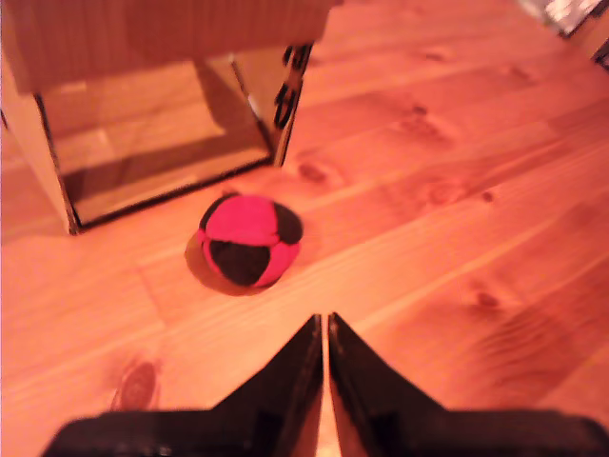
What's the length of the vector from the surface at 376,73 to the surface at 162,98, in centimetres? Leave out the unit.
23.2
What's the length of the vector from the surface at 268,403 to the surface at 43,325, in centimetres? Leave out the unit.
19.1
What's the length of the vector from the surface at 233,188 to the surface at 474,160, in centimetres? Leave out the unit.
22.0
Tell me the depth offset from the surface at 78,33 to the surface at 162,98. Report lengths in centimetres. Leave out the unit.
11.1
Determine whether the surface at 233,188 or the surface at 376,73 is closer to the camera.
surface at 233,188
